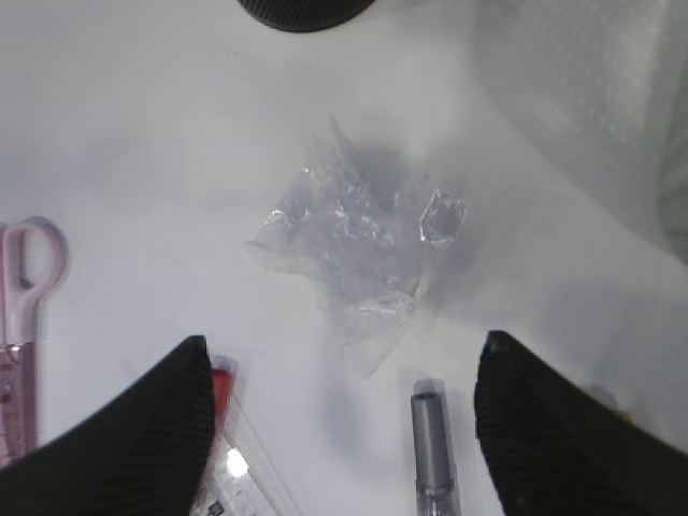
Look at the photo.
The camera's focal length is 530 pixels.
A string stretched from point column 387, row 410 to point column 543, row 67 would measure 15 cm.
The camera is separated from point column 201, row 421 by 11 cm.
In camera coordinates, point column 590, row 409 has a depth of 8 cm.
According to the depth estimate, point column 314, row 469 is 21 cm from the camera.
